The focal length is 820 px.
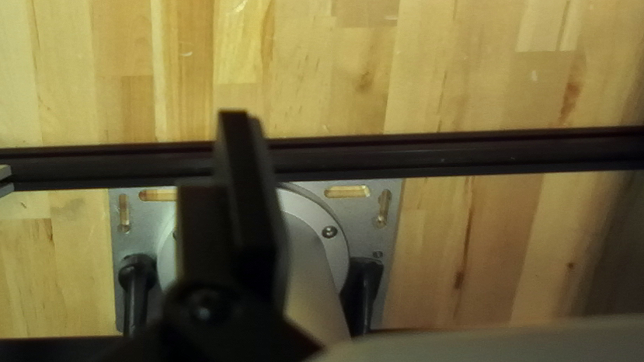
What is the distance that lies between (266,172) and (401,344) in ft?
0.160

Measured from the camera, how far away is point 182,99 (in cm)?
49.0

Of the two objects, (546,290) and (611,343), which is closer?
(611,343)

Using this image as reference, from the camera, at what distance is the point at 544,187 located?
568 millimetres

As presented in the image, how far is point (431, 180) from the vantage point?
0.550 metres

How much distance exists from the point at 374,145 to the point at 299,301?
0.443ft

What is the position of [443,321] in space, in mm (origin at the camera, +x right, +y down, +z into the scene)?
(83, 99, 616)

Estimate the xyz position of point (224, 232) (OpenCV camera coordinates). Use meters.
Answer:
(-0.014, 0.008, 0.122)

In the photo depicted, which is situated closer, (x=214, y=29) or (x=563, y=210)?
(x=214, y=29)

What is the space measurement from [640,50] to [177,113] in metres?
0.273

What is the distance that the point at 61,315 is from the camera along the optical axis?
0.561 metres

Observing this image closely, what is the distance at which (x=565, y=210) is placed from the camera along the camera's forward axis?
580mm

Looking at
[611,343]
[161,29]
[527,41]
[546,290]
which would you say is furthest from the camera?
[546,290]

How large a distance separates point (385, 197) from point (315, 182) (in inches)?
1.96

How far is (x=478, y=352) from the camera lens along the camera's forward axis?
0.080 meters

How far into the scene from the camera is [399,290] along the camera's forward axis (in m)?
0.595

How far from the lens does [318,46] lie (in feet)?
1.603

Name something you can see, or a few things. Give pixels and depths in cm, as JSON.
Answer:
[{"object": "black rail", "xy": [113, 167], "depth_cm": 49.1}]
